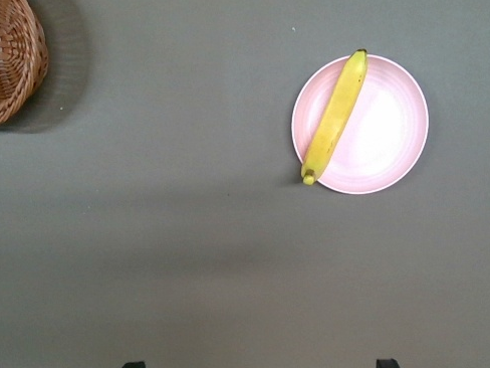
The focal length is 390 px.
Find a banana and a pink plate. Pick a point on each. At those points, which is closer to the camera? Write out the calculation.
Banana: pixel (348, 86), depth ≈ 51.9 cm
Pink plate: pixel (382, 142), depth ≈ 58.0 cm
Compare the depths: 51.9 < 58.0
Answer: banana
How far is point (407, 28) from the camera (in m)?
0.549
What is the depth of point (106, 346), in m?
0.686
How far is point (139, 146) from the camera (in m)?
0.604
